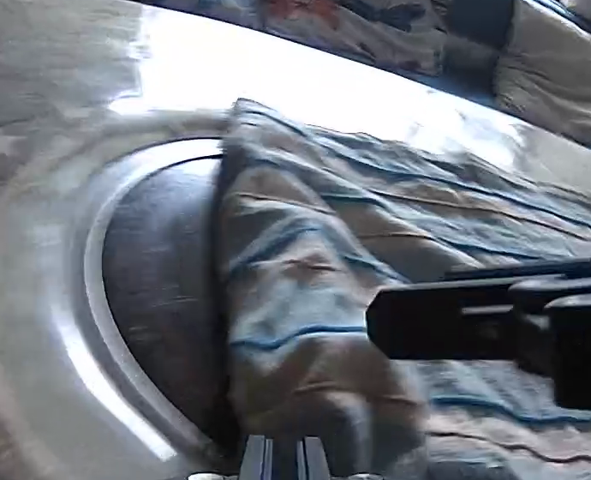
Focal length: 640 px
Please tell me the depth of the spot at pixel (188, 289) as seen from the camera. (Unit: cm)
About 24.3 cm.
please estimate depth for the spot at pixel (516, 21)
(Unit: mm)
I'd estimate 1950 mm.
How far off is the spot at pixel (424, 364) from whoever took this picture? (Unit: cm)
Roughly 24.4 cm from the viewpoint.
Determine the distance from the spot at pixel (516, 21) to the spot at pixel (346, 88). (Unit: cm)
173.9 cm or so.
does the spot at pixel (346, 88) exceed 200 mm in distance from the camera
yes
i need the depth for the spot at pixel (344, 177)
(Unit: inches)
The spot at pixel (344, 177) sits about 14.2 in away.
